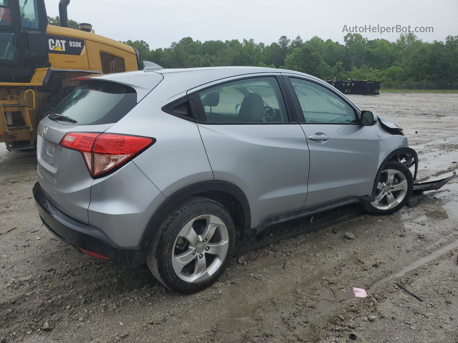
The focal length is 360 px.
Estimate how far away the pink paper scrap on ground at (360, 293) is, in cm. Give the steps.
Opposite edges: (353, 292), (367, 294)
Physical size ≈ 11.4 cm
Apparent size = √((367 - 353)² + (294 - 292)²) = 14 px
Depth = focal length · physical size / apparent size = 360 · 11.4 / 14 = 293.1 cm
